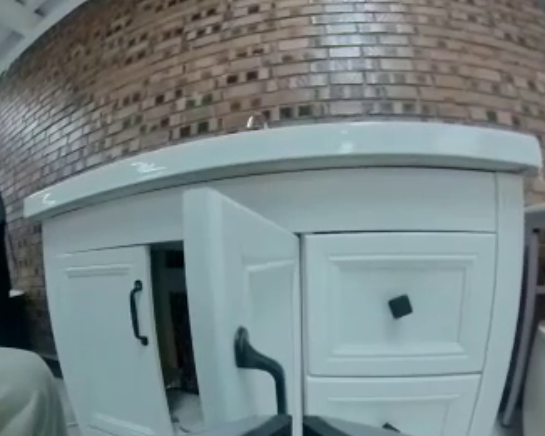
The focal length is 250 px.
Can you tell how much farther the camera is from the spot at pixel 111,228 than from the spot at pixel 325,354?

around 12.5cm

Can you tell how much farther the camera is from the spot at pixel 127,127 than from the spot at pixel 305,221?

around 71.6cm

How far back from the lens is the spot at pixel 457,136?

around 29.4cm

